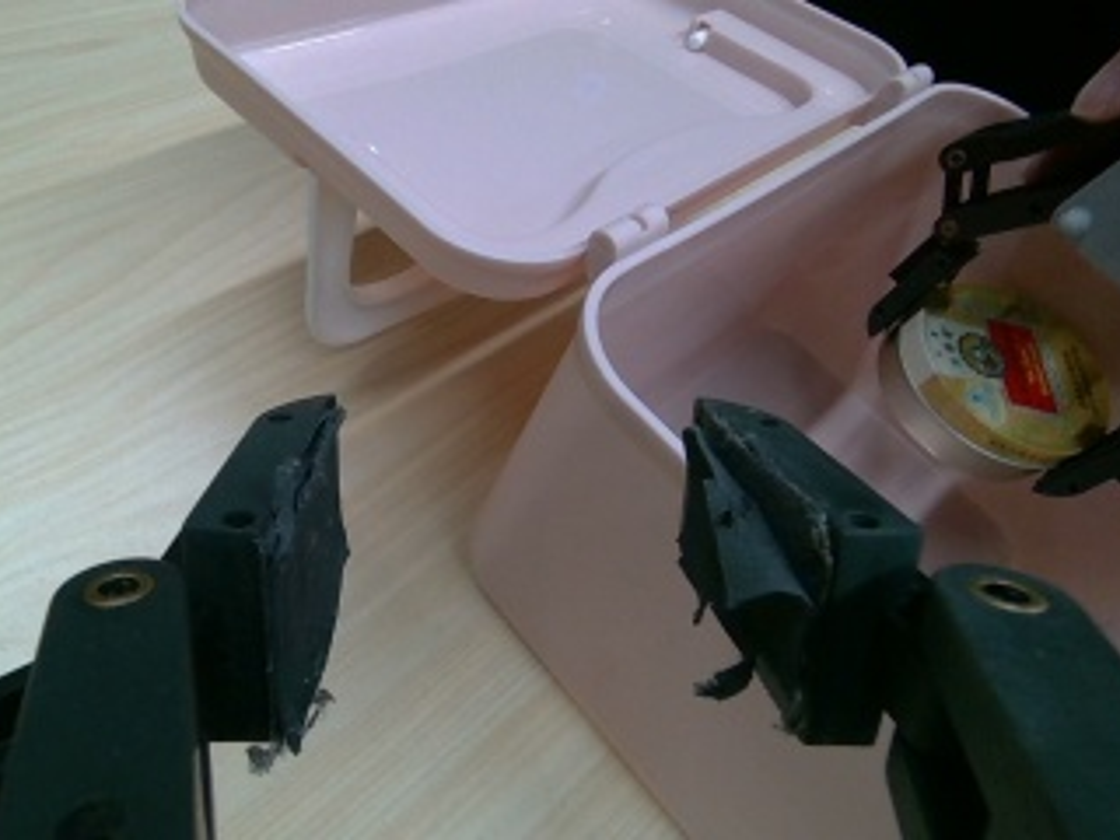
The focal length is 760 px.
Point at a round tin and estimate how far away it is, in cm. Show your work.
Position in the image: (988, 372)
Edges: (920, 313), (1063, 456)
Span in the image = √((1063 - 920)² + (456 - 313)²) = 202 px
True span ≈ 6.3 cm
Depth = focal length · true span / span in the image = 760 · 6.3 / 202 = 23.7 cm
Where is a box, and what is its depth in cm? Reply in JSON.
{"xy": [659, 148], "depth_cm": 24.1}
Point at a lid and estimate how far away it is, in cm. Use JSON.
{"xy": [516, 124], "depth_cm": 25.3}
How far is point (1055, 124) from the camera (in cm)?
20.9
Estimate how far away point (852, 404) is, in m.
0.340
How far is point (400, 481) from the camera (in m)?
0.273
